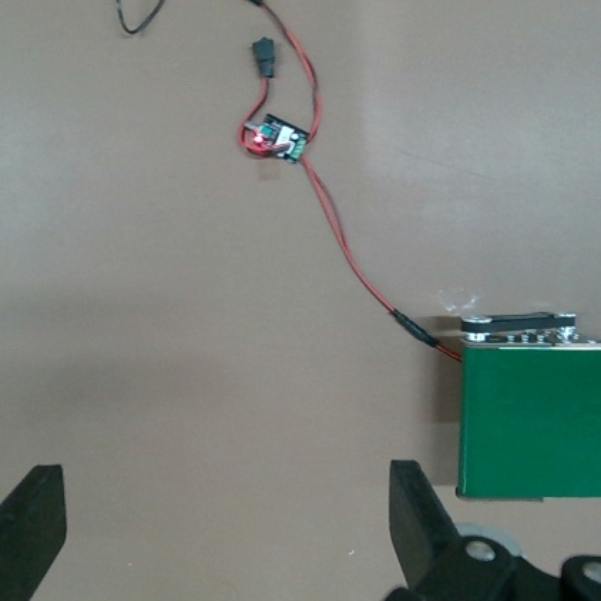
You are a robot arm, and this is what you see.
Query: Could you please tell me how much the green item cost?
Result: Sorry, the photo can't show that.
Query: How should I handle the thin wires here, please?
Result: Please lift them gently and avoid pulling on them, so that their connections don't come loose.
Query: Where along the depth axis is the small circuit board located at <275, 140>, counting from the camera, in centimeters?
Result: 56.5 centimeters
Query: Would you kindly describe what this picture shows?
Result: A green box-shaped object with a black strip on top is joined by red and black wires to a small circuit board on a plain greyish-beige surface, with black gripper parts at the bottom edge.
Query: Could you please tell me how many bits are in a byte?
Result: There are normally eight bits in a byte.
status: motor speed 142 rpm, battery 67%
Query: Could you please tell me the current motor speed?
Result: The motor speed is 142 rpm.
